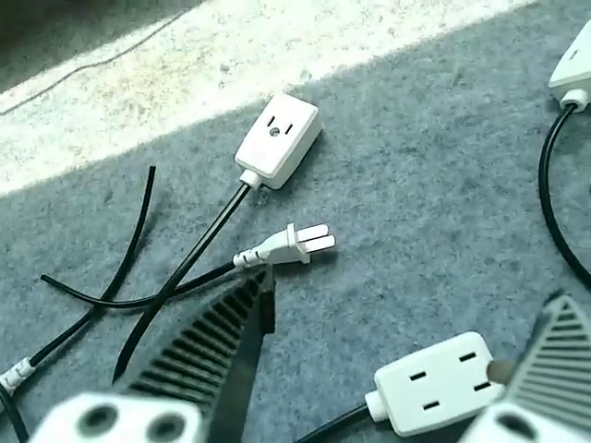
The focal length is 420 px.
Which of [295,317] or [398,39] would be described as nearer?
[295,317]

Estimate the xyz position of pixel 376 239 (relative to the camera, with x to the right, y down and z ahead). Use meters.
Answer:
(0.042, 0.009, 0.219)

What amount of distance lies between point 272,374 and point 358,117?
150 mm

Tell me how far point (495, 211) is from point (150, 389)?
0.186 m

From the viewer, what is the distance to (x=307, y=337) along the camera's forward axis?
211 mm

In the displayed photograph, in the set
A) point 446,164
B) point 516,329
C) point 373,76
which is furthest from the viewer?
point 373,76

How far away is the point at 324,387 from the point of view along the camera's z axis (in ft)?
0.662

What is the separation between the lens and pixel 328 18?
10.77 inches

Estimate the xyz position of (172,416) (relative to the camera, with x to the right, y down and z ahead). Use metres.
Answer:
(-0.022, 0.034, 0.074)

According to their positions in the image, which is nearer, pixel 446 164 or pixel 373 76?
pixel 446 164

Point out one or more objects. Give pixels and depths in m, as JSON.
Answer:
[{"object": "white outlet socket", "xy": [439, 383], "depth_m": 0.177}]

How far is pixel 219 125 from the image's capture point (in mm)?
264

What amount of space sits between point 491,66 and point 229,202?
0.167 m

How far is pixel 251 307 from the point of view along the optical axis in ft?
0.369

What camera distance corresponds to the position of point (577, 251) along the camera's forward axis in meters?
0.197

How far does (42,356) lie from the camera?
0.230 meters

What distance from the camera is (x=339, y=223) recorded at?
22.6cm

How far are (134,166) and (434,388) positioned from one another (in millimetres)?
214
